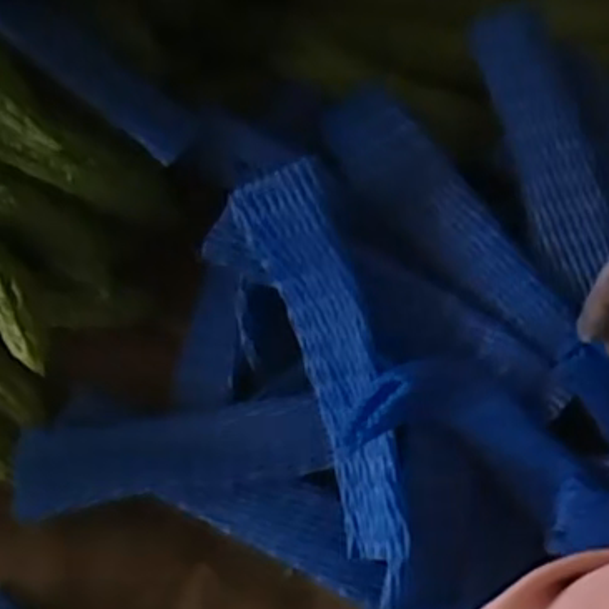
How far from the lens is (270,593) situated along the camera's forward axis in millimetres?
588

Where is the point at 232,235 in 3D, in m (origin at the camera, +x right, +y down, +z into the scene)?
(-0.042, -0.040, 0.553)

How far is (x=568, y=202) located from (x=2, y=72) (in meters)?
0.33

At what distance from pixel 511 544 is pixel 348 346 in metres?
0.17

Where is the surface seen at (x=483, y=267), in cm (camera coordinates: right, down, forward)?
(10.7, -2.1, 55.0)

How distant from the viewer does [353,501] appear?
563mm

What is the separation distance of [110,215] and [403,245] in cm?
18.6

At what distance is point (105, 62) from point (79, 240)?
0.11 metres

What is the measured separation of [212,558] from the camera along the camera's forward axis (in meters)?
0.60

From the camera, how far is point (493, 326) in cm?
55.2

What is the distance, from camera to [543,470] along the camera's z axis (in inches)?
22.02

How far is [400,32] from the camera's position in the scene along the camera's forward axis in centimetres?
63.9

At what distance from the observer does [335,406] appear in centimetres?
56.0

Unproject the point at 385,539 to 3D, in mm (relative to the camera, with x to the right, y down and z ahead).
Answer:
(48, 139, 536)

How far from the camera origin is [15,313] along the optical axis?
1.725 feet

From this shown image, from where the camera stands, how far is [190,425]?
592 millimetres
